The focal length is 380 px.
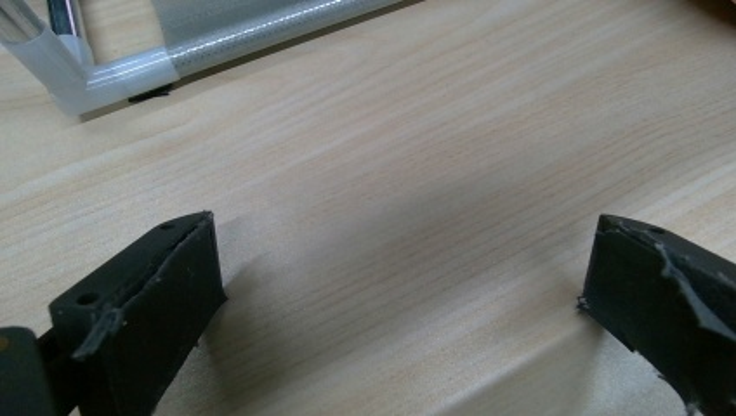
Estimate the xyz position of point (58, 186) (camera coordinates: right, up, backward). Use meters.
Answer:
(-0.094, 0.007, -0.114)

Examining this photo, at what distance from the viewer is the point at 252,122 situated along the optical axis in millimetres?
124

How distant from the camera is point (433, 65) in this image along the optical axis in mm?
135

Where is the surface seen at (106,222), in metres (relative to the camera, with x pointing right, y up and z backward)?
(-0.076, -0.004, -0.108)

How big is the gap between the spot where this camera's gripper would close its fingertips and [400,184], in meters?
0.015

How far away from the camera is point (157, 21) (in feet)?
0.476

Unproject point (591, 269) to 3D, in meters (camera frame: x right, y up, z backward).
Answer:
(0.050, -0.014, -0.084)

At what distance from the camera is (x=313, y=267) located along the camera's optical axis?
103mm

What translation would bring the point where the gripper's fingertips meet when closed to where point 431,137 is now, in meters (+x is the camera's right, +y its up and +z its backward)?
(0.011, 0.030, -0.008)

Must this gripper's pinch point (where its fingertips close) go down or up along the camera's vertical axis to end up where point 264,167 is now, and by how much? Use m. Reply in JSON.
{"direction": "up", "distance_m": 0.020}

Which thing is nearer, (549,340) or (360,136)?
(549,340)

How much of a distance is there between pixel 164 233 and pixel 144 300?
0.059ft

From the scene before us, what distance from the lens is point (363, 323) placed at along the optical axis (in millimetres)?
96

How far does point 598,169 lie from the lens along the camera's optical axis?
4.58 inches

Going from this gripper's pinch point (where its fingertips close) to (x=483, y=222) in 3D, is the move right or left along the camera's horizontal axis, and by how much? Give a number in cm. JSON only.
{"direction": "right", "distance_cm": 2.4}

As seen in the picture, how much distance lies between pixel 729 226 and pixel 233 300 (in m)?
0.141

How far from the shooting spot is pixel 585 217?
0.358 ft

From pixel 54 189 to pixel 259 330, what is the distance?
0.258 feet

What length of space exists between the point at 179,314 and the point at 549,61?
0.462ft

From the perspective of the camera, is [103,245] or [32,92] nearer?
[103,245]

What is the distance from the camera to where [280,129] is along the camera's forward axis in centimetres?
12.3

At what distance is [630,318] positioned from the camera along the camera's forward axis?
7.4cm

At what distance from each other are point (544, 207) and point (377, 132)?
5.6 cm

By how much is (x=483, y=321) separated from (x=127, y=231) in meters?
0.102
